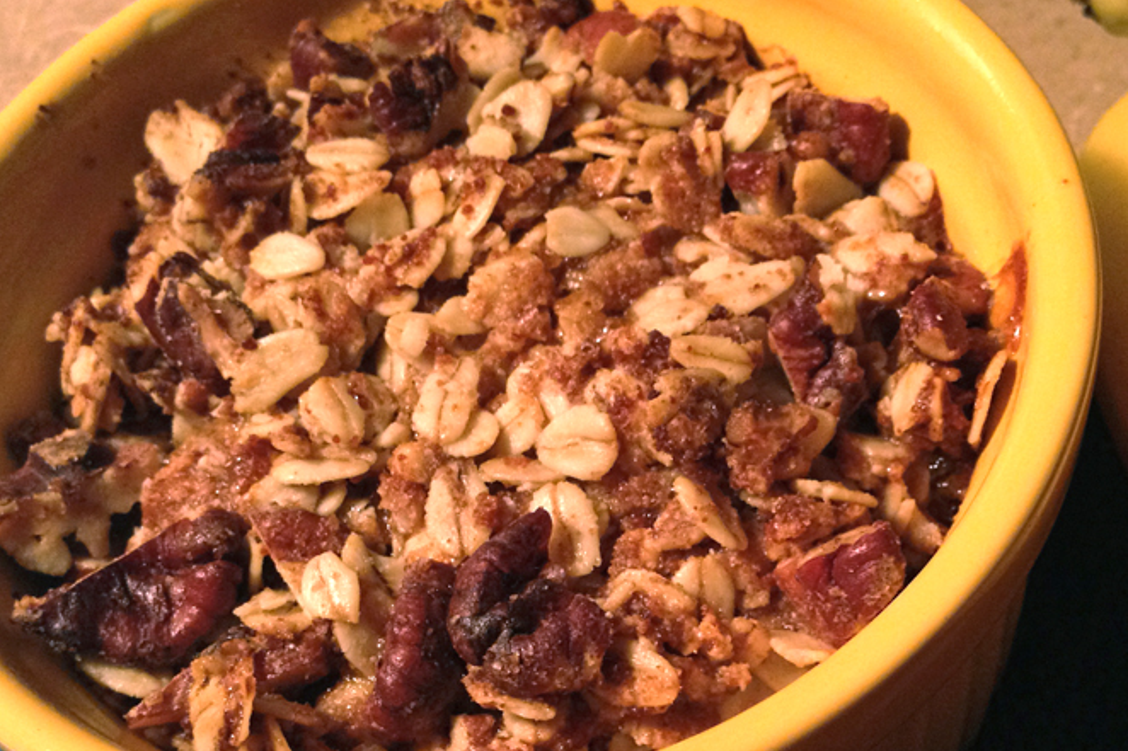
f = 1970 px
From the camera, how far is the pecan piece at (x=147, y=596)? The depth is 15.3 cm.
